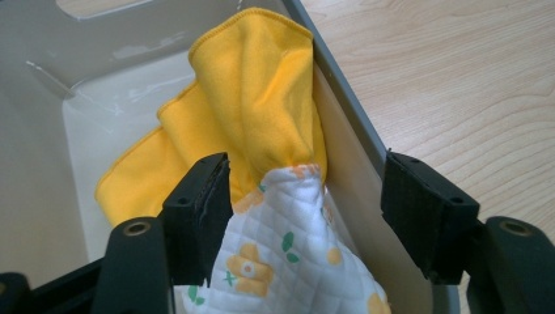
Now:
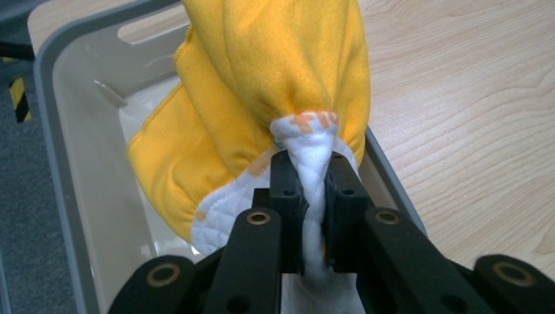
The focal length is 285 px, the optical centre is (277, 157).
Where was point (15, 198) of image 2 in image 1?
out of view
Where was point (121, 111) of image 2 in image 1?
[65, 104]
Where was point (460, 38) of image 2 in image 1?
[464, 39]
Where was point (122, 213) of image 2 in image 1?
[47, 233]
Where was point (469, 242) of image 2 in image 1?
hidden
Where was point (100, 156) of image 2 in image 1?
[22, 156]
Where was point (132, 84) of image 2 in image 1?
[82, 71]
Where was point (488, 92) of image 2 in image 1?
[497, 99]
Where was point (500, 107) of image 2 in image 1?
[511, 117]
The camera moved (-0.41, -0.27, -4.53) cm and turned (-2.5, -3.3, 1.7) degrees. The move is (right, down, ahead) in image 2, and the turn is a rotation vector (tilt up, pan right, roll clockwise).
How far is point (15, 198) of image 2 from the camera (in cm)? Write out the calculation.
Same point in image 1: out of view, so can't triangulate
Depth ≈ 91.5 cm
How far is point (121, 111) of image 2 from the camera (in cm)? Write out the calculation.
Same point in image 1: (65, 104)
Lens distortion: small
Corrected for the turn = (65, 104) rotated by (2.5, 3.3, -1.7) degrees = (86, 99)
Disparity in x = 86 - 121 = -35 px
Pixels from centre = 86 - 277 = -191 px
Depth = (focal length · move right - pixels from centre · move ahead) / disparity = (285 · (-0.41) - (-191) · (-4.53)) / (-35) = (-116.85 - 865.23) / (-35) = -982.08 / (-35) = 28.1 cm
